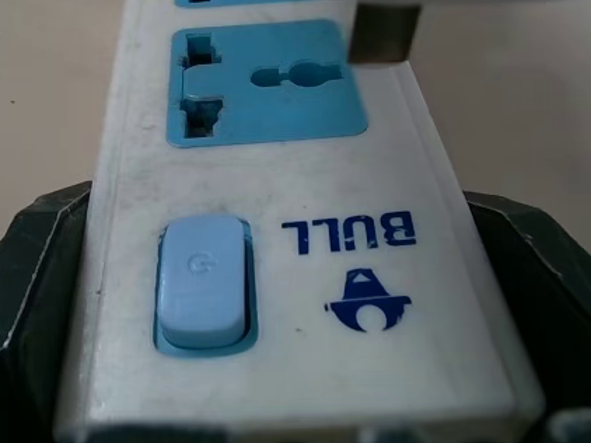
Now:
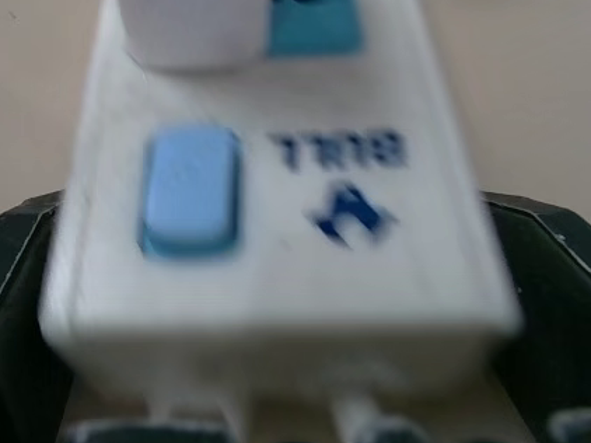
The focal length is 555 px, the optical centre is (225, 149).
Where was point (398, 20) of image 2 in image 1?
[397, 105]
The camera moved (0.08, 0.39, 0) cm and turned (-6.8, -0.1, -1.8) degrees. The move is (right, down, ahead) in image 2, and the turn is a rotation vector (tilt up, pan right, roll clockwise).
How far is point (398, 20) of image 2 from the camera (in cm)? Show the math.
Match in image 1: (397, 105)
Lens distortion: small
Without the rotation = (397, 105) rotated by (6.8, 0.1, 1.8) degrees = (403, 43)
Disparity in y = 43 - 20 = 23 px
Pixels from centre = 43 - 149 = -106 px
Depth = (focal length · move down - pixels from centre · move ahead) / disparity = (555 · 0.39 - (-106) · 0) / 23 = (216.45 - 0) / 23 = 216.45 / 23 = 9.4 cm
